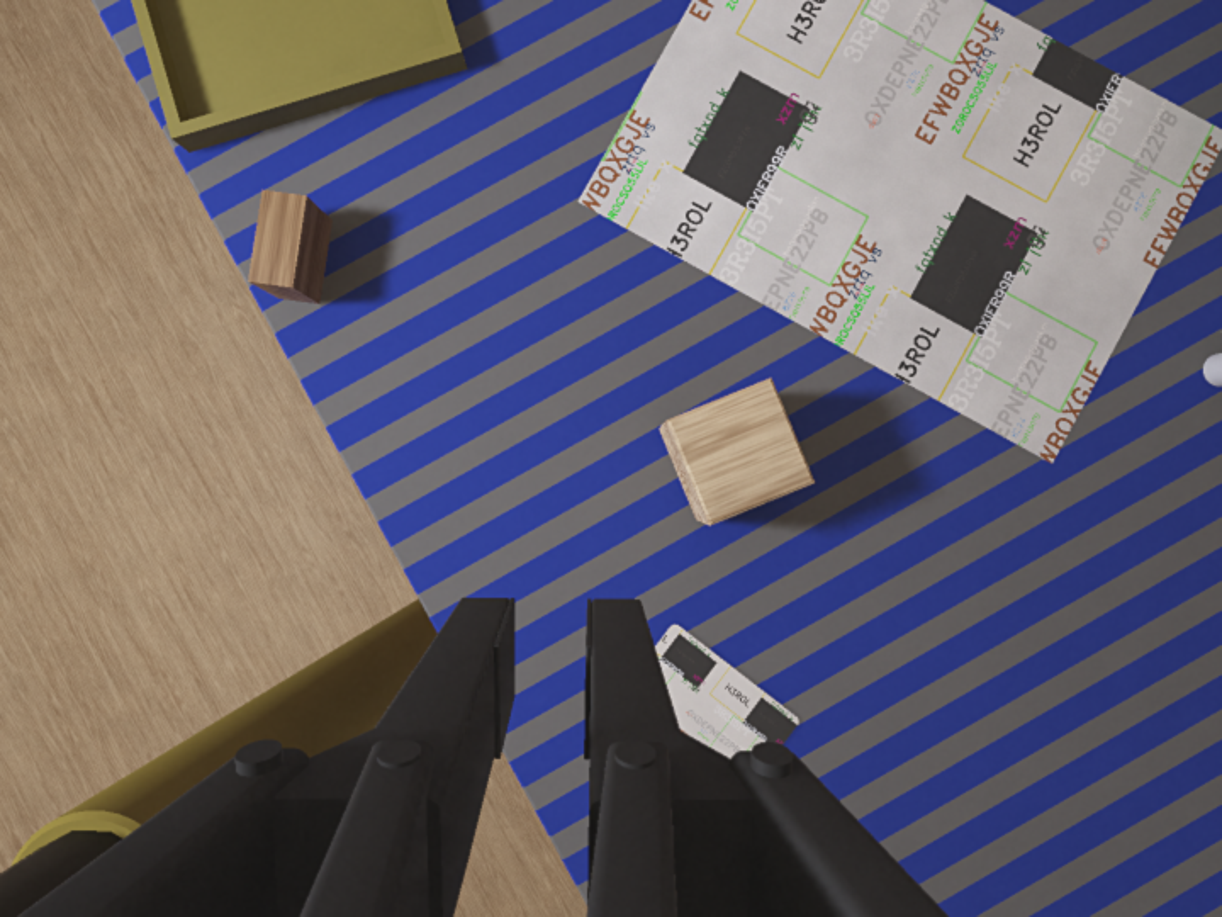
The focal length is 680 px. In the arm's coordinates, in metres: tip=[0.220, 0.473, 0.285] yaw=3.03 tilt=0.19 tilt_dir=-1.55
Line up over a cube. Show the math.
Cube: pixel (735, 452)
Where the gripper would land: (589, 541)
Offset right in the picture ≈ 0.070 m
Offset up in the picture ≈ 0.047 m
Picture right, in the arm's axes = (cos(yaw), sin(yaw)) = (cos(3.03), sin(3.03)) = (-0.994, 0.111)
Picture up, in the arm's axes = (-sin(yaw), cos(yaw)) = (-0.111, -0.994)
Move = offset right · picture right + offset up · picture up = 0.070 · (-0.994, 0.111) + 0.047 · (-0.111, -0.994) = (-0.075, -0.039) m
Target = tip + move = (0.220, 0.473) + (-0.075, -0.039) = (0.145, 0.434) m
Length of the move = √((-0.075)² + (-0.039)²) = 0.085 m
Lined up before moving (within 0.02 m)? 0.085 ≥ 0.02, so no
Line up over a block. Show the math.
Block: pixel (291, 247)
Where the gripper would land: (589, 541)
Offset right in the picture ≈ -0.151 m
Offset up in the picture ≈ 0.148 m
Picture right, in the arm's axes = (cos(yaw), sin(yaw)) = (cos(3.03), sin(3.03)) = (-0.994, 0.111)
Picture up, in the arm's axes = (-sin(yaw), cos(yaw)) = (-0.111, -0.994)
Move = offset right · picture right + offset up · picture up = -0.151 · (-0.994, 0.111) + 0.148 · (-0.111, -0.994) = (0.134, -0.164) m
Target = tip + move = (0.220, 0.473) + (0.134, -0.164) = (0.354, 0.309) m
Length of the move = √(0.134² + (-0.164)²) = 0.212 m
Lined up before moving (within 0.02 m)? 0.212 ≥ 0.02, so no
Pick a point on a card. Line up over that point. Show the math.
Card: pixel (718, 698)
Where the gripper would land: (589, 541)
Offset right in the picture ≈ 0.072 m
Offset up in the picture ≈ -0.084 m
Picture right, in the arm's axes = (cos(yaw), sin(yaw)) = (cos(3.03), sin(3.03)) = (-0.994, 0.111)
Picture up, in the arm's axes = (-sin(yaw), cos(yaw)) = (-0.111, -0.994)
Move = offset right · picture right + offset up · picture up = 0.072 · (-0.994, 0.111) + (-0.084) · (-0.111, -0.994) = (-0.062, 0.091) m
Target = tip + move = (0.220, 0.473) + (-0.062, 0.091) = (0.158, 0.564) m
Length of the move = √((-0.062)² + 0.091²) = 0.110 m
Lined up before moving (within 0.02 m)? 0.110 ≥ 0.02, so no
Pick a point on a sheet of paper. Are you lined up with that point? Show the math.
Sheet of paper: pixel (913, 191)
Where the gripper would land: (589, 541)
Offset right in the picture ≈ 0.177 m
Offset up in the picture ≈ 0.195 m
Picture right, in the arm's axes = (cos(yaw), sin(yaw)) = (cos(3.03), sin(3.03)) = (-0.994, 0.111)
Picture up, in the arm's axes = (-sin(yaw), cos(yaw)) = (-0.111, -0.994)
Move = offset right · picture right + offset up · picture up = 0.177 · (-0.994, 0.111) + 0.195 · (-0.111, -0.994) = (-0.198, -0.174) m
Target = tip + move = (0.220, 0.473) + (-0.198, -0.174) = (0.022, 0.299) m
Length of the move = √((-0.198)² + (-0.174)²) = 0.264 m
Lined up (within 0.02 m)? 0.264 ≥ 0.02, so no
